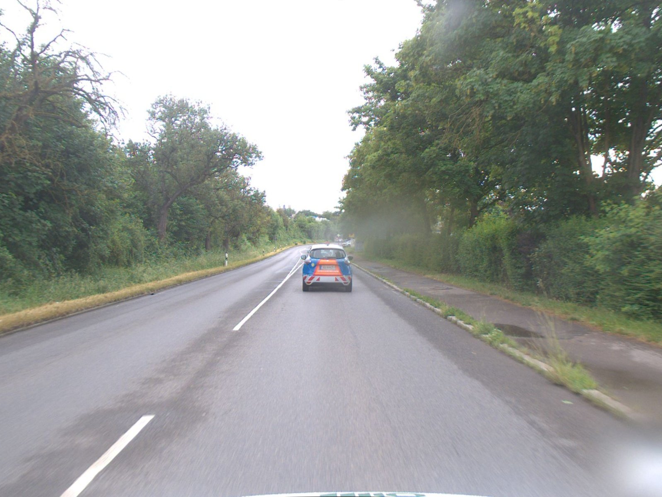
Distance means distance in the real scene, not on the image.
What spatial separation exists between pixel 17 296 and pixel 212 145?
20262 mm

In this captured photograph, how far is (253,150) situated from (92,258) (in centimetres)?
1570

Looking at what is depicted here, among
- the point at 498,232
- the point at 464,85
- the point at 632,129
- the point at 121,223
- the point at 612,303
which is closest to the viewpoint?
the point at 612,303

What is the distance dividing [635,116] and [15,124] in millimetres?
17572

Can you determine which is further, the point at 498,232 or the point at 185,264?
the point at 185,264

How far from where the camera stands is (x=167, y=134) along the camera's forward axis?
130ft

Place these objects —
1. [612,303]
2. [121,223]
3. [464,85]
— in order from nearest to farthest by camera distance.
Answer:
1. [612,303]
2. [464,85]
3. [121,223]

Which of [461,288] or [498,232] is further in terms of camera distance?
[498,232]

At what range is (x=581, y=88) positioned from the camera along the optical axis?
1654cm

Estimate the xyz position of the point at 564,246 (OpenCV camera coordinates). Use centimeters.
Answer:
(610, -4, 1740)

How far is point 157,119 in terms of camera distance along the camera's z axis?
43120mm

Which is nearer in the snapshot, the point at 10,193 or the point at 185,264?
the point at 10,193

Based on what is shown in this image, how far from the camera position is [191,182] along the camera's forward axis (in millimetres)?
41654

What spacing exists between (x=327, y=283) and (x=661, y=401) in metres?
15.8

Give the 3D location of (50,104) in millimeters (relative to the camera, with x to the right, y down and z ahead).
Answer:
(-9646, -4704, 23061)

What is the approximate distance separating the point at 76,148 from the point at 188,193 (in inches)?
805

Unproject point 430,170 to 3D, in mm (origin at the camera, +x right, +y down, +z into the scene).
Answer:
(5032, -3775, 33895)

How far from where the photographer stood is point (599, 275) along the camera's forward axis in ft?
50.2

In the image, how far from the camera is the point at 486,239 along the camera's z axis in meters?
25.4

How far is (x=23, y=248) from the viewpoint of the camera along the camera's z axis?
22.5 metres

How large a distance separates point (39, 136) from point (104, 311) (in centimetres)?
821

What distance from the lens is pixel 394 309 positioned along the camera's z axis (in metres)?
16.2

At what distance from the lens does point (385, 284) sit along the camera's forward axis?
1037 inches
